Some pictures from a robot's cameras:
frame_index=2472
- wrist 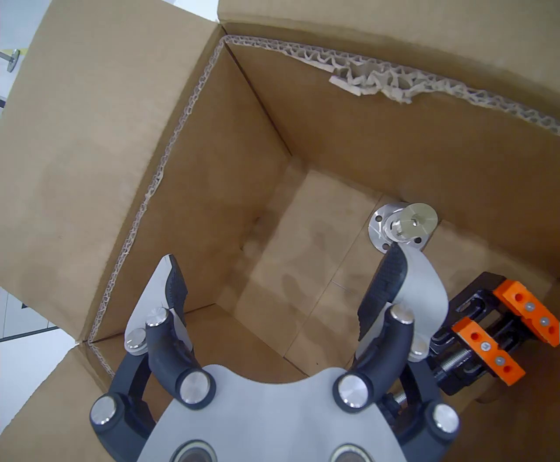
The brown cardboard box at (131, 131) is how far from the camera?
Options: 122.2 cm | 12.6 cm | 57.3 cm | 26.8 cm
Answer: 12.6 cm
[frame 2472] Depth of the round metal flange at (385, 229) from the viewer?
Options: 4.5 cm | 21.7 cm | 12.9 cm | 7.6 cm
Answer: 21.7 cm
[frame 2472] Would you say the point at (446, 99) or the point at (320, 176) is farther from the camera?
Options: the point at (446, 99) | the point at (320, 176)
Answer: the point at (320, 176)
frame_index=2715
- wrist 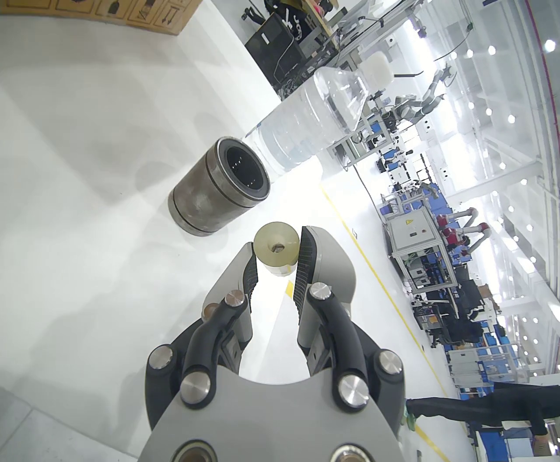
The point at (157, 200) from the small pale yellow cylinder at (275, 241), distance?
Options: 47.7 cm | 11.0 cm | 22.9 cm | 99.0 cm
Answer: 11.0 cm
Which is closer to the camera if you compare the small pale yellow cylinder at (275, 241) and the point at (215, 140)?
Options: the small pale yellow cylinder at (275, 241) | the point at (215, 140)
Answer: the small pale yellow cylinder at (275, 241)
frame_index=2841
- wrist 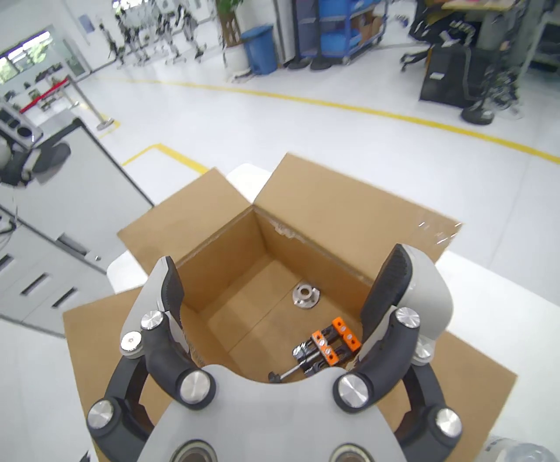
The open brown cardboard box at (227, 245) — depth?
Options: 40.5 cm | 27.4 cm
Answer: 40.5 cm
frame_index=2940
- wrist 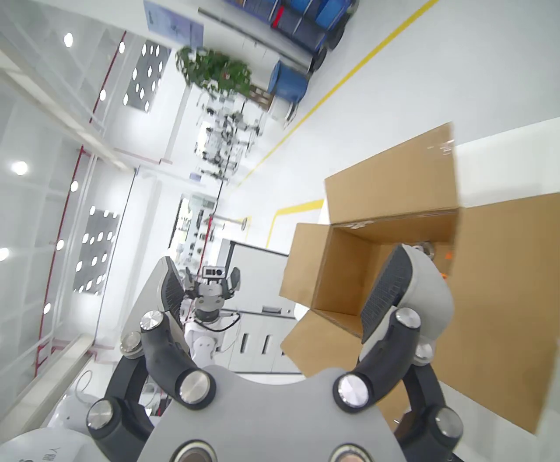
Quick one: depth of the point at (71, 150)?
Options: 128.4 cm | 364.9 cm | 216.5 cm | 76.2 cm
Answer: 364.9 cm
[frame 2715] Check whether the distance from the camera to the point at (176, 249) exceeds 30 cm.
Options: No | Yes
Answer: No
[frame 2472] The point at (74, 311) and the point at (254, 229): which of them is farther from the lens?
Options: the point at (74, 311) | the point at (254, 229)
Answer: the point at (254, 229)
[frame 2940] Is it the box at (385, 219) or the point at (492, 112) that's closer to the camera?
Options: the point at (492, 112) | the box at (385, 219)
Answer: the box at (385, 219)
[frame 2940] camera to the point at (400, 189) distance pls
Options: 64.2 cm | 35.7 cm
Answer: 35.7 cm
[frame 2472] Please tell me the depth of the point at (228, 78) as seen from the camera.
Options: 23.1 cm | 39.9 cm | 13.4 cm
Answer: 13.4 cm
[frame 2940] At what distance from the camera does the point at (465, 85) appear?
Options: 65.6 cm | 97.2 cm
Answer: 97.2 cm
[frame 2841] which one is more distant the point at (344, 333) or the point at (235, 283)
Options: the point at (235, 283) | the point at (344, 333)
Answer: the point at (235, 283)
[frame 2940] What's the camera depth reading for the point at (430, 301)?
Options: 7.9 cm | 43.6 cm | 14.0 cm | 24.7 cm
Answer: 7.9 cm
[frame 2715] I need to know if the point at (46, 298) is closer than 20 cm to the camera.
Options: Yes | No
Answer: Yes
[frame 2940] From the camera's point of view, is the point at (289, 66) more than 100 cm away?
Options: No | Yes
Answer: Yes
